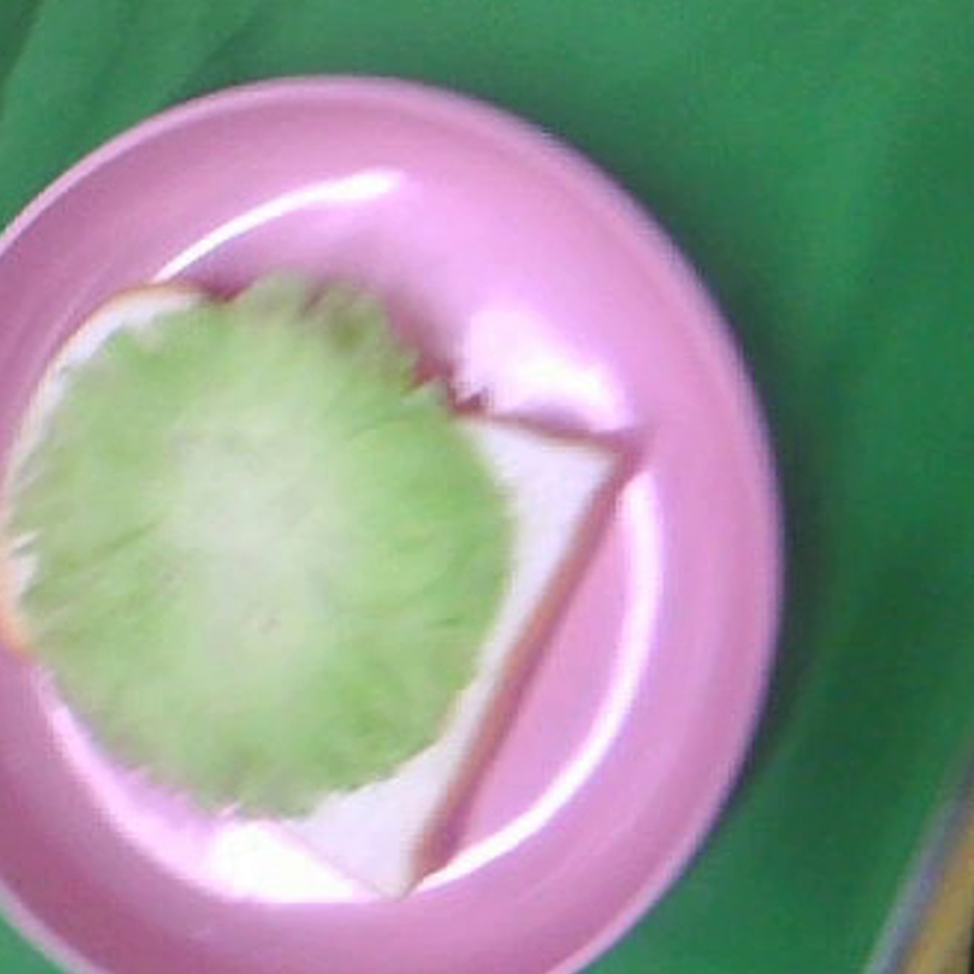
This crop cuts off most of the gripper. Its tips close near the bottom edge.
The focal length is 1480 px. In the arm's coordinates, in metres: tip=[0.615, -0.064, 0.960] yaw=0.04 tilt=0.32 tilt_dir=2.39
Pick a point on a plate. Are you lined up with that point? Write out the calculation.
Plate: pixel (537, 285)
Spot straight below the gripper: (569, 567)
Offset right in the image ≈ -0.011 m
Offset up in the image ≈ 0.059 m
Image right, in the arm's axes = (cos(yaw), sin(yaw)) = (cos(0.04), sin(0.04)) = (0.999, 0.040)
Image up, in the arm's axes = (-sin(yaw), cos(yaw)) = (-0.040, 0.999)
Move = offset right · image right + offset up · image up = -0.011 · (0.999, 0.040) + 0.059 · (-0.040, 0.999) = (-0.013, 0.059) m
Target = tip + move = (0.615, -0.064) + (-0.013, 0.059) = (0.602, -0.005) m
Distance to move = √((-0.013)² + 0.059²) = 0.060 m
Lined up (within 0.02 m)? 0.060 ≥ 0.02, so no
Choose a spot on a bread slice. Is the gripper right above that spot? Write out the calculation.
Bread slice: pixel (380, 833)
Spot straight below the gripper: (569, 567)
Offset right in the image ≈ -0.040 m
Offset up in the image ≈ -0.060 m
Image right, in the arm's axes = (cos(yaw), sin(yaw)) = (cos(0.04), sin(0.04)) = (0.999, 0.040)
Image up, in the arm's axes = (-sin(yaw), cos(yaw)) = (-0.040, 0.999)
Move = offset right · image right + offset up · image up = -0.040 · (0.999, 0.040) + (-0.060) · (-0.040, 0.999) = (-0.038, -0.062) m
Target = tip + move = (0.615, -0.064) + (-0.038, -0.062) = (0.577, -0.126) m
Distance to move = √((-0.038)² + (-0.062)²) = 0.073 m
Lined up (within 0.02 m)? 0.073 ≥ 0.02, so no
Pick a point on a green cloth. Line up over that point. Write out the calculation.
Green cloth: pixel (931, 122)
Spot straight below the gripper: (569, 567)
Offset right in the image ≈ 0.070 m
Offset up in the image ≈ 0.093 m
Image right, in the arm's axes = (cos(yaw), sin(yaw)) = (cos(0.04), sin(0.04)) = (0.999, 0.040)
Image up, in the arm's axes = (-sin(yaw), cos(yaw)) = (-0.040, 0.999)
Move = offset right · image right + offset up · image up = 0.070 · (0.999, 0.040) + 0.093 · (-0.040, 0.999) = (0.066, 0.096) m
Target = tip + move = (0.615, -0.064) + (0.066, 0.096) = (0.681, 0.032) m
Distance to move = √(0.066² + 0.096²) = 0.116 m
Already lined up (within 0.02 m)? 0.116 ≥ 0.02, so no
